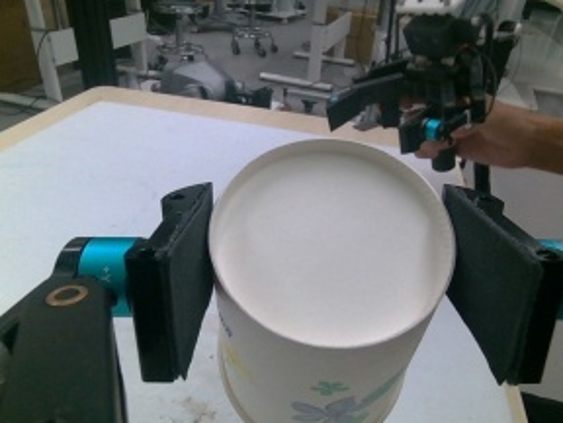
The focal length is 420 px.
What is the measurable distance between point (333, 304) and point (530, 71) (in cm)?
396.7

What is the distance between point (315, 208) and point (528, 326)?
4.5 cm

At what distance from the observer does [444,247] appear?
0.088 m

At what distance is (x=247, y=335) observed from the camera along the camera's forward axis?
0.084 m

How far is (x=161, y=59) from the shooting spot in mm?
2880

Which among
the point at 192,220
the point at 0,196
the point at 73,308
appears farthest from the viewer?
the point at 0,196

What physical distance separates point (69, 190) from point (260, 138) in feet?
0.783

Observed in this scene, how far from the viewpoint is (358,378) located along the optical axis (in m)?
0.083

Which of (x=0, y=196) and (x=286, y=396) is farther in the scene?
(x=0, y=196)

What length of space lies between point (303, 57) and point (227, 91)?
1.663 m

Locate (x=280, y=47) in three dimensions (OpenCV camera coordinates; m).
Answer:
(-0.006, -1.419, 3.670)

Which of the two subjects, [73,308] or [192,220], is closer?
[73,308]

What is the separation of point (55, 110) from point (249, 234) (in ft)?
2.134

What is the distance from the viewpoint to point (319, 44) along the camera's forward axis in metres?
2.692

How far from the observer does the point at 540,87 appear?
9.713 feet

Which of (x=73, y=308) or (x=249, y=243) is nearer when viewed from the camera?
(x=73, y=308)

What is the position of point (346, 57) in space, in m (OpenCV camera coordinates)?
(0.538, -1.256, 3.446)

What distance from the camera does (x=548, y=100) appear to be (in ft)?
9.067

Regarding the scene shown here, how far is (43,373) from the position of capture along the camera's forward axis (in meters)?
0.052

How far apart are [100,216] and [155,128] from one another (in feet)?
0.660

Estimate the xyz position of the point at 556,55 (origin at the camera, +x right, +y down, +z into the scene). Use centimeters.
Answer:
(247.5, -140.0, 373.6)

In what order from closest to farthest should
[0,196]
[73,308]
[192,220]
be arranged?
[73,308]
[192,220]
[0,196]

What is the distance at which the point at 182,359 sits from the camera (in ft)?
0.265
